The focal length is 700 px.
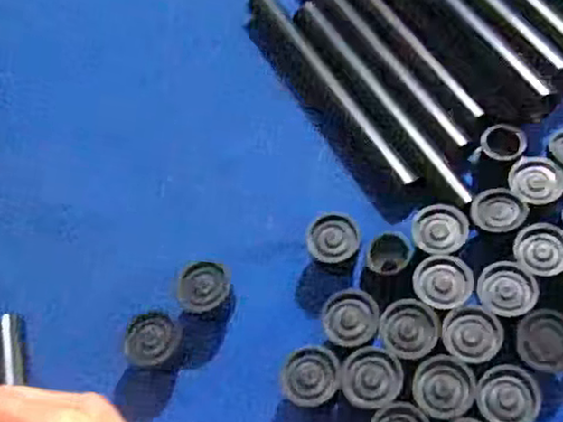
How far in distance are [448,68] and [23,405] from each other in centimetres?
35.9

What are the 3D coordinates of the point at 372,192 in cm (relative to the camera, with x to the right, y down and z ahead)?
(6.4, -1.3, 48.8)

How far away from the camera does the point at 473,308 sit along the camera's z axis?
41.8cm

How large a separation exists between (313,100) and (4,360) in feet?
0.896

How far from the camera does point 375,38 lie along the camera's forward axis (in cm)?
53.9

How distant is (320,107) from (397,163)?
82mm

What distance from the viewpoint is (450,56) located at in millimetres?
519

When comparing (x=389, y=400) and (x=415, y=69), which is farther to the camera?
(x=415, y=69)

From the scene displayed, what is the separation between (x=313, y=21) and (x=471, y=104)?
14.7cm

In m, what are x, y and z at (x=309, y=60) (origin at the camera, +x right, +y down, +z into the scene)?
(0.022, -0.118, 0.546)

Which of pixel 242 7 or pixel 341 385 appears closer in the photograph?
pixel 341 385

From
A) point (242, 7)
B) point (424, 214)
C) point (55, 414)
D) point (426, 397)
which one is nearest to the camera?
point (55, 414)

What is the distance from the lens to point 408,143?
489mm

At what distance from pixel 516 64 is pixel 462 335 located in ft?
0.670

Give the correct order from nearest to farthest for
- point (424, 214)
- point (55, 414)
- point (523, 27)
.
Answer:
point (55, 414), point (424, 214), point (523, 27)

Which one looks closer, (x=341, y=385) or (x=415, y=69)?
(x=341, y=385)

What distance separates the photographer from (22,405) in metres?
0.350

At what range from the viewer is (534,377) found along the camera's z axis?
0.393 metres

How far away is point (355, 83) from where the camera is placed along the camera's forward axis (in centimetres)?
52.4

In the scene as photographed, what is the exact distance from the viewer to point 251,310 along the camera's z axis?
47.3 cm

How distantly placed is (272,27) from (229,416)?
0.302 metres

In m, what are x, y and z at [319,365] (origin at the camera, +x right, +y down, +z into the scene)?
(0.023, 0.090, 0.417)

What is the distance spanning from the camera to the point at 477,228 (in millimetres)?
442
